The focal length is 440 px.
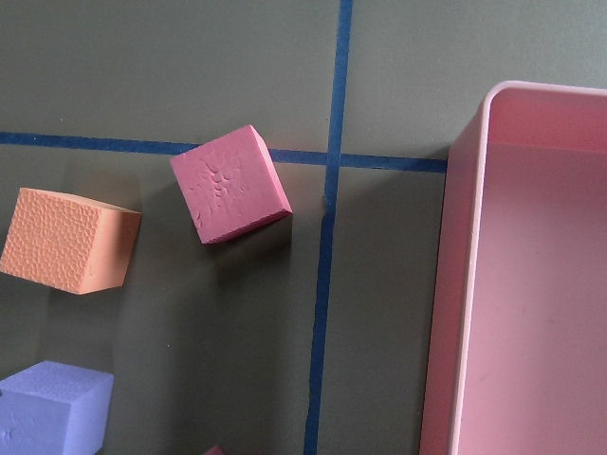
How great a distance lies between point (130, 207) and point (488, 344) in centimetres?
30.0

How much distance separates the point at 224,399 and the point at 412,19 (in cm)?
33.3

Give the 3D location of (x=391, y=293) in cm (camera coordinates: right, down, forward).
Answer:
(6.7, 5.2, 33.9)

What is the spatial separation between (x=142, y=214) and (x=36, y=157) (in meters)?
0.10

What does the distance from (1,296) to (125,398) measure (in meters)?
0.13

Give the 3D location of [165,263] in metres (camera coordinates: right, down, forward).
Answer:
(-0.112, 0.030, 0.352)

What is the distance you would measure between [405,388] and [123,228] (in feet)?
0.81

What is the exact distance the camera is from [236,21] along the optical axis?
35.1 centimetres

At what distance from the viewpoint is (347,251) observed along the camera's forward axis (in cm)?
34.2

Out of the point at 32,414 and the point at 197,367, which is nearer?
the point at 32,414

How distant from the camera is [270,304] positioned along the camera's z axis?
0.34 m

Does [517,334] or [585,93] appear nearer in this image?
[585,93]

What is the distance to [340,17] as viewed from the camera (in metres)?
0.34

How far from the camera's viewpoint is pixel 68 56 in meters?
0.36

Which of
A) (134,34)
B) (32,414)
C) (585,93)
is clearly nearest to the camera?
(585,93)

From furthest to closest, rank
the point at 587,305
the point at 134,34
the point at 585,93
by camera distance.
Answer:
the point at 134,34 → the point at 587,305 → the point at 585,93

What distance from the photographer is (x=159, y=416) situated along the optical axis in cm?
35.0

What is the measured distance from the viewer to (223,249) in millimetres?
349

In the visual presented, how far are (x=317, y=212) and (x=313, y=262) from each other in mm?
39

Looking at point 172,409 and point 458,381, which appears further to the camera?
point 172,409

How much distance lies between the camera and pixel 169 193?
352 mm

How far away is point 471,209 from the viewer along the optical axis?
0.24 m

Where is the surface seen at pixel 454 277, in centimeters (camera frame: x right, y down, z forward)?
(9.2, 3.2, 27.0)
